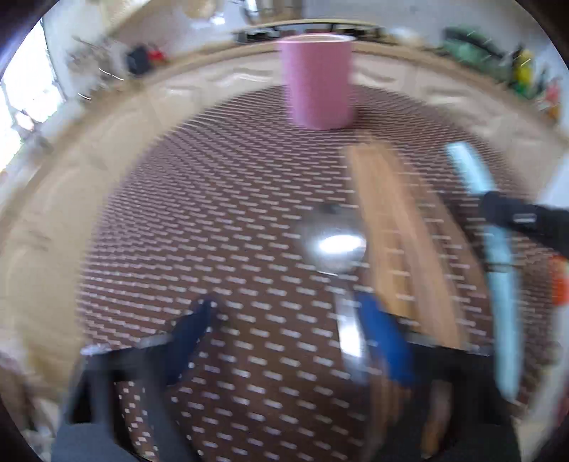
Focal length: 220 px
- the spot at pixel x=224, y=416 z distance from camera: 8 centimeters.
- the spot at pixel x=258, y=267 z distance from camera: 14 centimeters.
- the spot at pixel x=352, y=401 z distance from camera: 8 centimeters.
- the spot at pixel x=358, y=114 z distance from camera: 25 centimeters.
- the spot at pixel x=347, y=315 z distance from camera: 11 centimeters.
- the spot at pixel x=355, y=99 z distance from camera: 28 centimeters.
